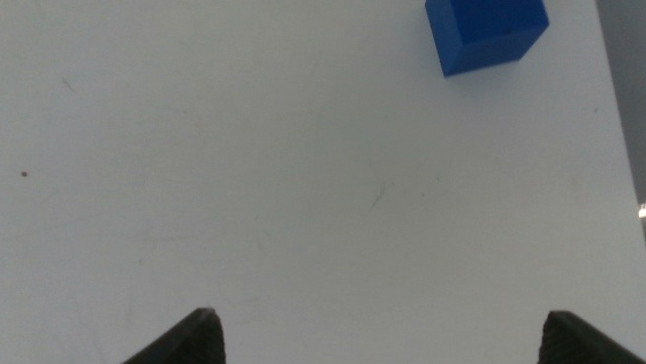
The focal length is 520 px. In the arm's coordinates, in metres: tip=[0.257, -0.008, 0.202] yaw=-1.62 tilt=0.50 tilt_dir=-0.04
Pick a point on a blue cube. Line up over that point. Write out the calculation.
Blue cube: pixel (485, 28)
Where the gripper would land: (367, 305)
Error right in the picture ≈ 0.062 m
Error up in the picture ≈ 0.150 m
Picture right, in the arm's axes = (cos(yaw), sin(yaw)) = (cos(-1.62), sin(-1.62)) = (-0.049, -0.999)
Picture up, in the arm's axes = (-sin(yaw), cos(yaw)) = (0.999, -0.049)
Move = error right × picture right + error up × picture up = 0.062 × (-0.049, -0.999) + 0.150 × (0.999, -0.049) = (0.147, -0.069) m
Goal = tip + move = (0.257, -0.008) + (0.147, -0.069) = (0.404, -0.077) m
Length of the move = √(0.147² + (-0.069)²) = 0.162 m
Lined up before the move (within 0.02 m)? 0.162 ≥ 0.02, so no
